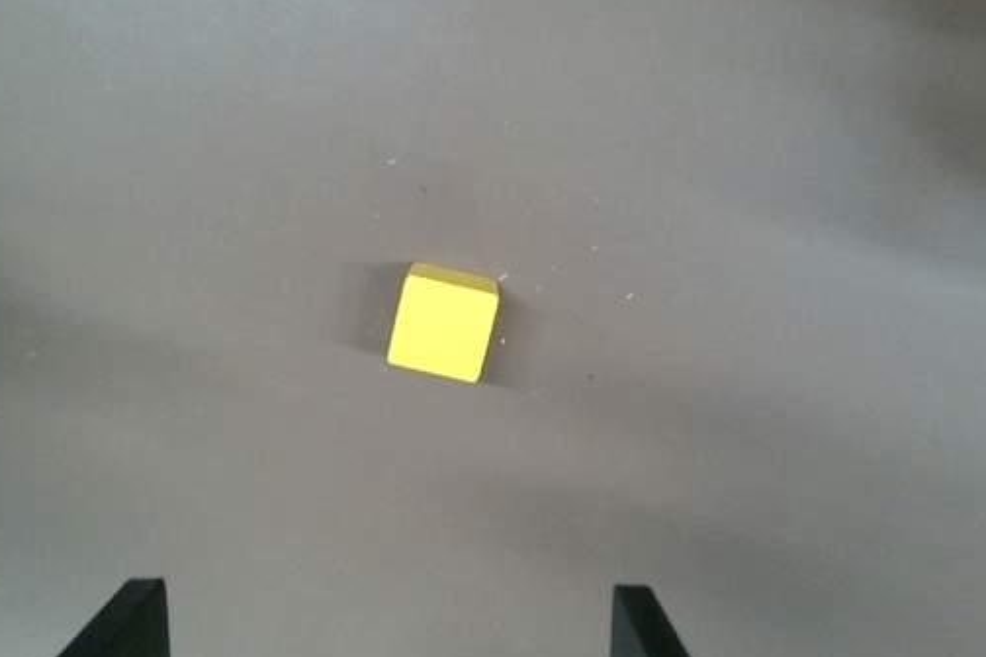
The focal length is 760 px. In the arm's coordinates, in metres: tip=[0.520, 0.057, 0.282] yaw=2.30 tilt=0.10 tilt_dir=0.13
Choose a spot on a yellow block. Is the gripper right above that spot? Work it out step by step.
Yellow block: pixel (445, 323)
Spot straight below the gripper: (447, 351)
Error right in the picture ≈ -0.001 m
Error up in the picture ≈ 0.016 m
Picture right, in the arm's axes = (cos(yaw), sin(yaw)) = (cos(2.30), sin(2.30)) = (-0.666, 0.746)
Picture up, in the arm's axes = (-sin(yaw), cos(yaw)) = (-0.746, -0.666)
Move = error right × picture right + error up × picture up = -0.001 × (-0.666, 0.746) + 0.016 × (-0.746, -0.666) = (-0.011, -0.011) m
Goal = tip + move = (0.520, 0.057) + (-0.011, -0.011) = (0.509, 0.046) m
Length of the move = √((-0.011)² + (-0.011)²) = 0.016 m
Lined up (within 0.02 m)? 0.016 < 0.02, so yes
